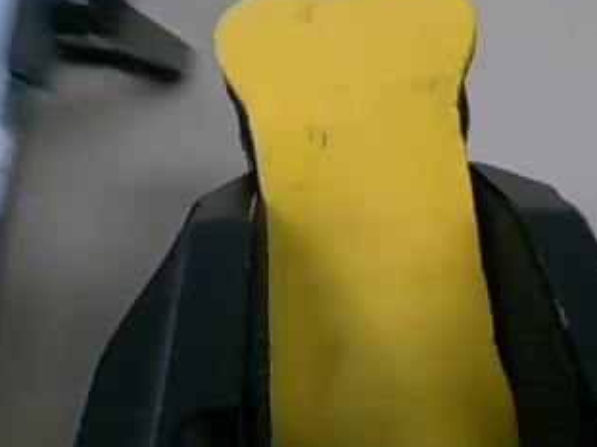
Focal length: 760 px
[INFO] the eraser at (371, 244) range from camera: 9 centimetres.
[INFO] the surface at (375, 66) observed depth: 10 centimetres.
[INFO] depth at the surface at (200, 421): 6 centimetres.
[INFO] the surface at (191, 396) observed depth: 6 centimetres.
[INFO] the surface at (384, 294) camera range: 8 centimetres.
